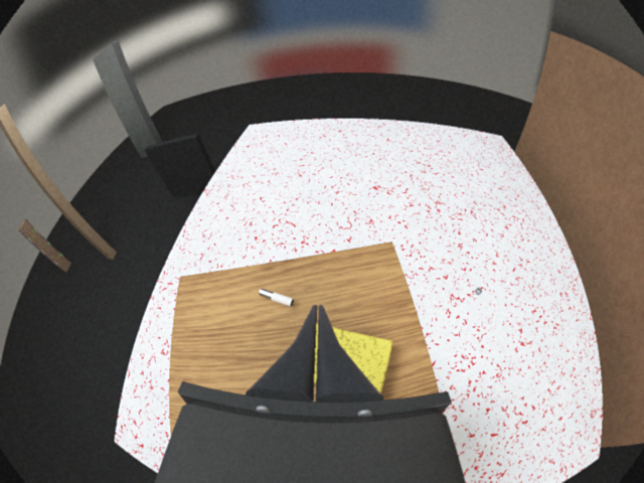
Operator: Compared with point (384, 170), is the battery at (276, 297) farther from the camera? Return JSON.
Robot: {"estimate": false}
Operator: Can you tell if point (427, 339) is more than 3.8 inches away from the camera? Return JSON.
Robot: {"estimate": true}
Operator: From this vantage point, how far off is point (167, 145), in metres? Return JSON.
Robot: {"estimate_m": 1.331}
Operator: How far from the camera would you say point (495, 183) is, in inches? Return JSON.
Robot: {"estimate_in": 15.1}
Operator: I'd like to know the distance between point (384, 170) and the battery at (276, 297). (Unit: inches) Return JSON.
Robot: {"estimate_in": 11.9}
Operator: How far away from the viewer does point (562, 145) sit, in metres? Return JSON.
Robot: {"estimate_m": 0.318}
